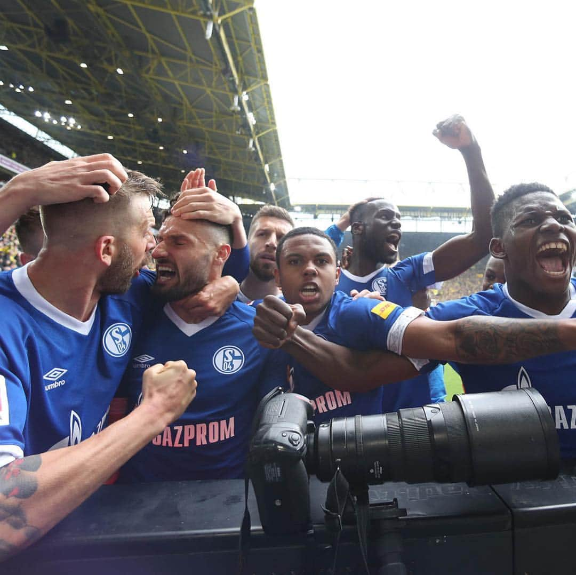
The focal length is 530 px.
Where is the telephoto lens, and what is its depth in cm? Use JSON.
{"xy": [442, 443], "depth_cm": 90.9}
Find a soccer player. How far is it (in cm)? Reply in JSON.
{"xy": [423, 265], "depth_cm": 210.6}
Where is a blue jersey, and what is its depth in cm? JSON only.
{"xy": [213, 400], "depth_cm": 126.5}
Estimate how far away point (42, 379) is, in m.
1.042
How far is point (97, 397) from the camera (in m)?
1.157
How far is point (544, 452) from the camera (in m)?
0.869
